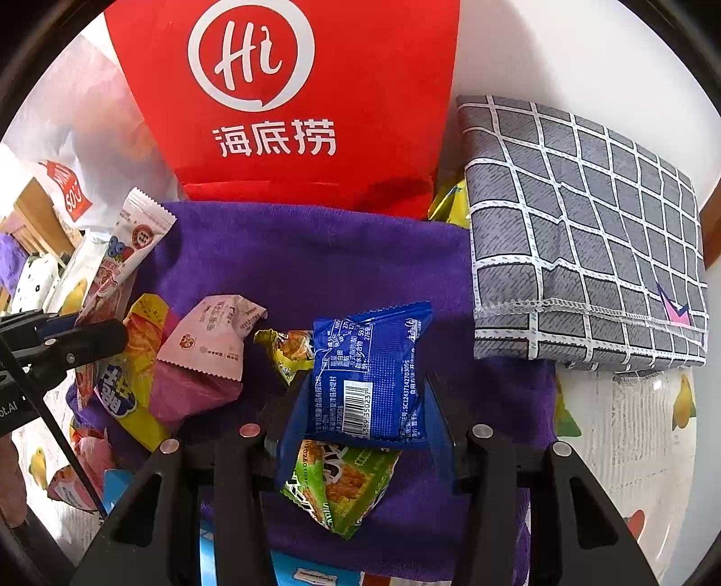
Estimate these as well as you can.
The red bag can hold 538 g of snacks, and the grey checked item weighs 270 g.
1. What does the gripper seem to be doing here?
Picking up a packet
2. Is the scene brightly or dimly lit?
Brightly
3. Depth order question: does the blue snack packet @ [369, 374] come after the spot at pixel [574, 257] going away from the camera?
No.
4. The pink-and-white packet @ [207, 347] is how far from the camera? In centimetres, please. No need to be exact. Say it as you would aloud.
Fourteen centimetres.
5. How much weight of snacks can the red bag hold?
The red bag can hold 538 g of snacks.
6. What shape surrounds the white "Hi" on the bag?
A round speech bubble
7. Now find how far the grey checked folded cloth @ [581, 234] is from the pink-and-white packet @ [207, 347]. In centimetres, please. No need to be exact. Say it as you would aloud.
Twenty-six centimetres.
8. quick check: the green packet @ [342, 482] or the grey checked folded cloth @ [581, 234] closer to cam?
The green packet.
